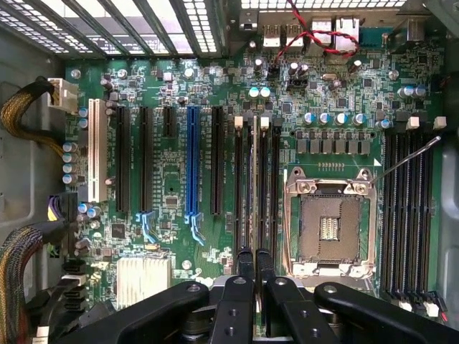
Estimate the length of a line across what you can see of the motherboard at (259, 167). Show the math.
True size ≈ 31.6 cm
Edges: (64, 176), (438, 160)
Size in the image = √((438 − 64)² + (176 − 160)²) = 374 px
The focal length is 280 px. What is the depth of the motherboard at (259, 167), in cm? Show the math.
Distance = focal length × true size / size in the image = 280 × 31.6 / 374 = 23.7 cm
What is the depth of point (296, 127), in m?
0.237
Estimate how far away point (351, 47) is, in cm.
20.4
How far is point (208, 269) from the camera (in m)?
0.245
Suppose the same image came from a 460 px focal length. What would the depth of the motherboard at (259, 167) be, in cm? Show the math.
Distance = focal length × true size / size in the image = 460 × 31.6 / 374 = 38.9 cm
